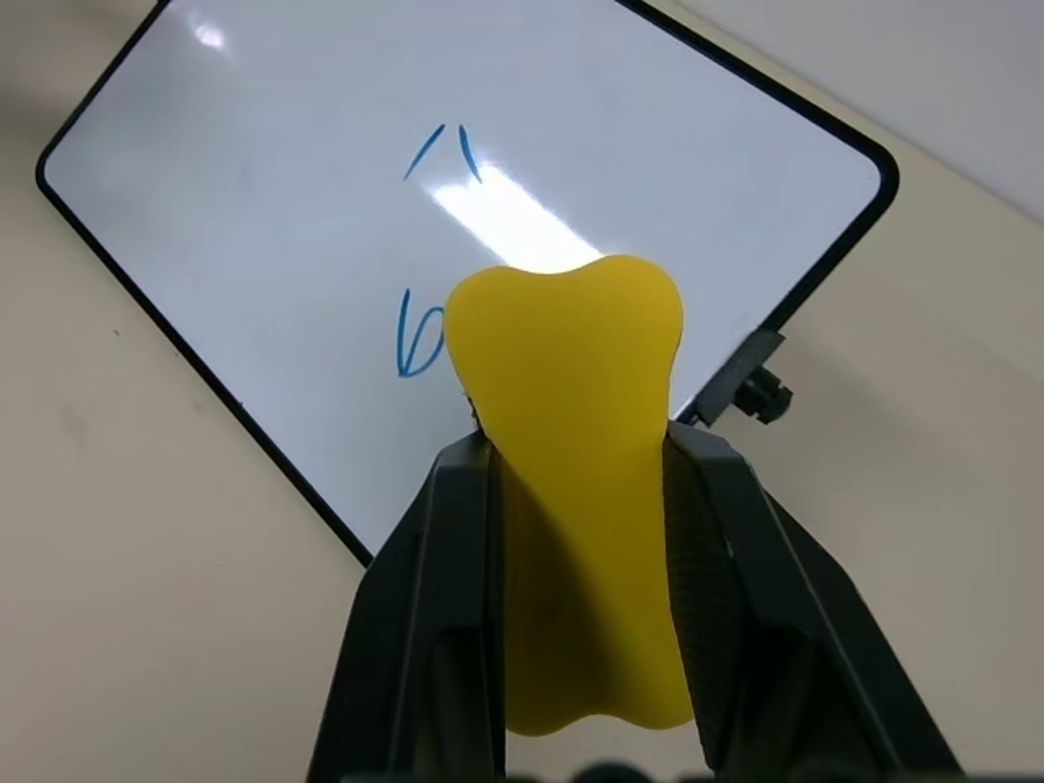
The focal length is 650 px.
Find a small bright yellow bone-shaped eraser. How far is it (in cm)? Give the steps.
Pixel: (563, 358)
Edge pixels: (561, 274), (584, 715)
Size in pixels = sqrt((584 - 561)^2 + (715 - 274)^2) = 442 px
True size ≈ 6.5 cm
Distance from the camera = focal length * true size / size in pixels = 650 * 6.5 / 442 = 9.6 cm
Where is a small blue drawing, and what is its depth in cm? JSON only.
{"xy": [408, 371], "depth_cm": 21.3}
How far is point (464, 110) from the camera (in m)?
0.210
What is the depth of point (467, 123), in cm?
21.0
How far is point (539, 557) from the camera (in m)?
0.092
